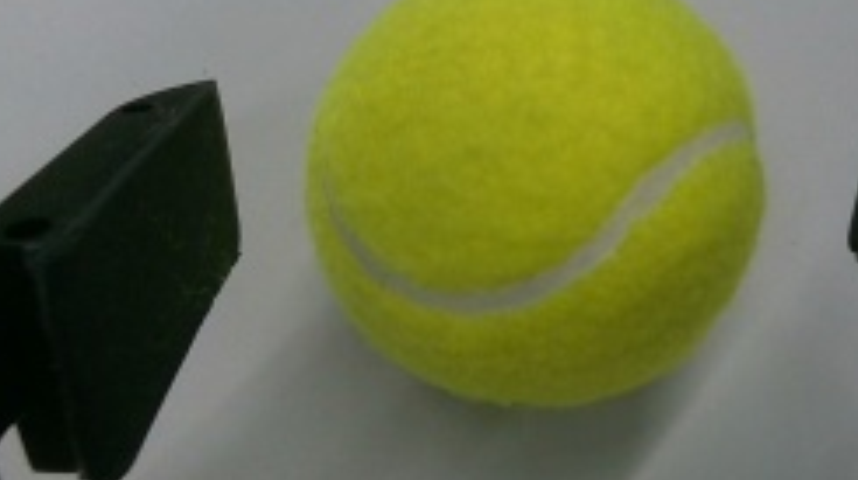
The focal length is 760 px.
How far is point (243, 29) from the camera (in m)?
0.165
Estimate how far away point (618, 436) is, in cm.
13.0
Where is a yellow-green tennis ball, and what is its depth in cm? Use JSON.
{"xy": [537, 187], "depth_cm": 8.4}
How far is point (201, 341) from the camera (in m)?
0.133
